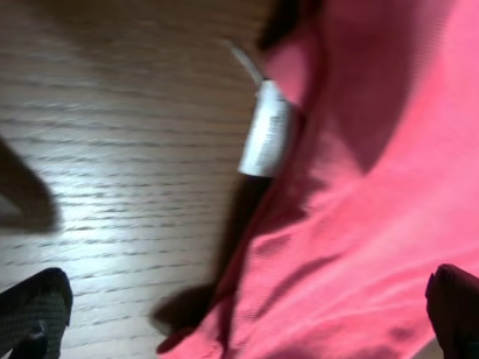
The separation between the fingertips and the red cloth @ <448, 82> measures 0.083 meters.
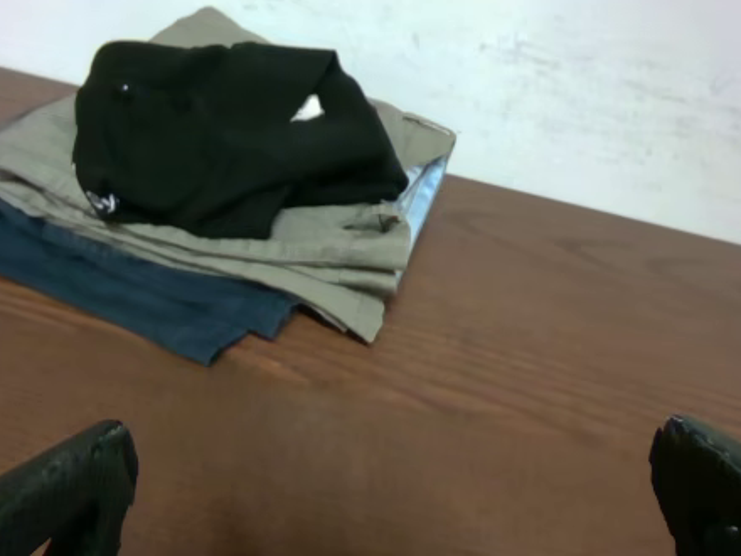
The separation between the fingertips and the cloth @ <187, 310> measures 0.261 meters.
